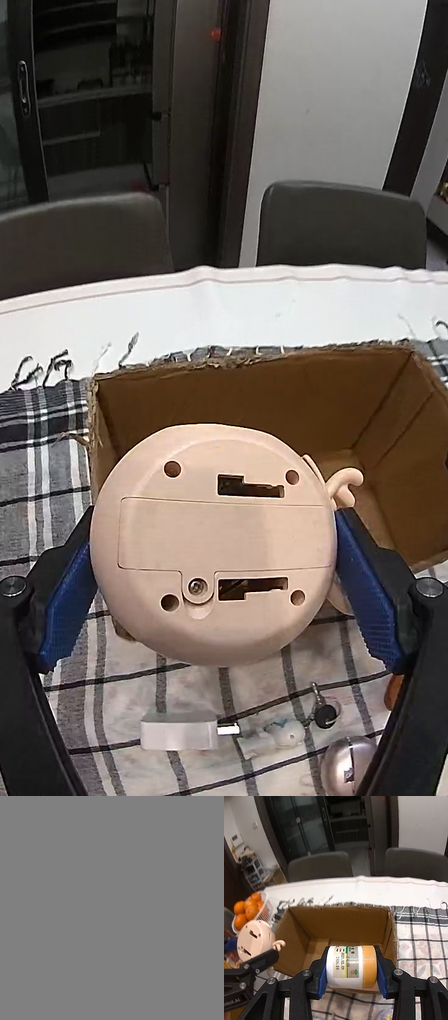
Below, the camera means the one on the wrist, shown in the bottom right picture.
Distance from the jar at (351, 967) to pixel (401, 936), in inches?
11.7 in
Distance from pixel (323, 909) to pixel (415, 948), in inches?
10.7 in
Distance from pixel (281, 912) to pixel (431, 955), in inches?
23.4 in
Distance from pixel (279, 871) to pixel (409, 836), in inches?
68.4 in
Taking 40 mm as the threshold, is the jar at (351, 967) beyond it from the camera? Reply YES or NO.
YES
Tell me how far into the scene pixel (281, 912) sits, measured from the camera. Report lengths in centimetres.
51.7 cm
